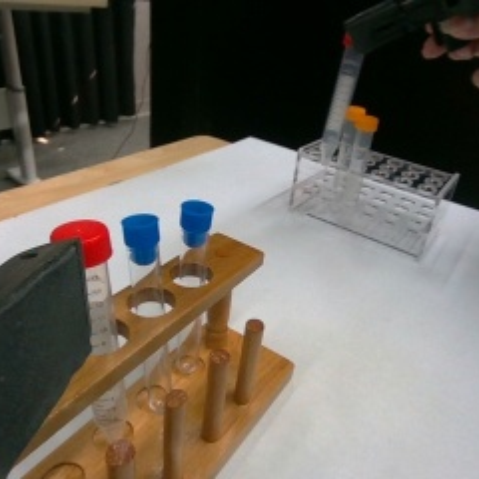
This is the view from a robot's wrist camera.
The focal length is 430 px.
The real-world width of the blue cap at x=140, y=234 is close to 14mm.
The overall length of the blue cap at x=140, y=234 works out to 22mm.
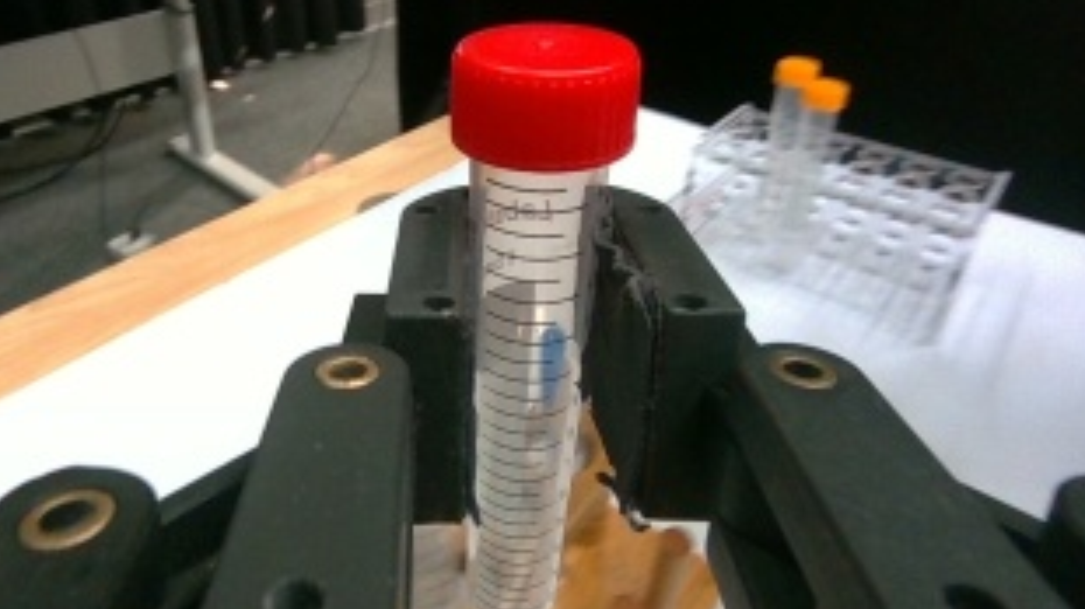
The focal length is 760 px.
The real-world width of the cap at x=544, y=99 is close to 18mm.
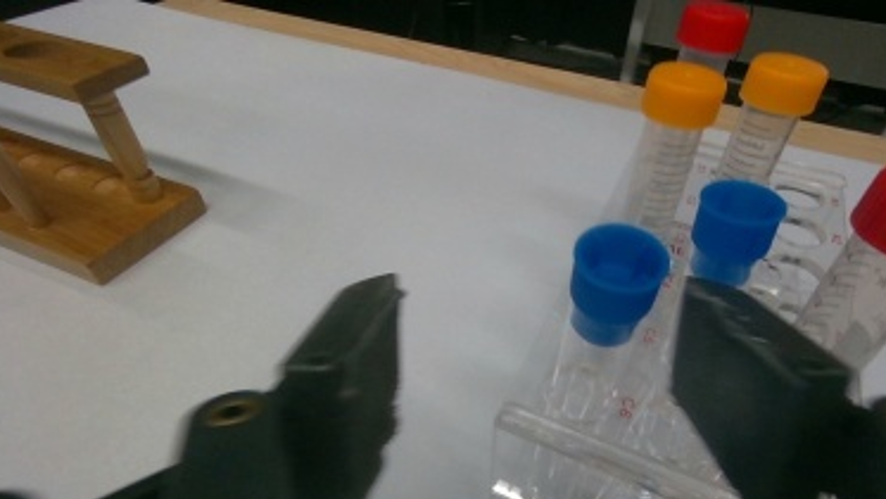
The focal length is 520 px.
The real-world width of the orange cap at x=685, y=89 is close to 19mm.
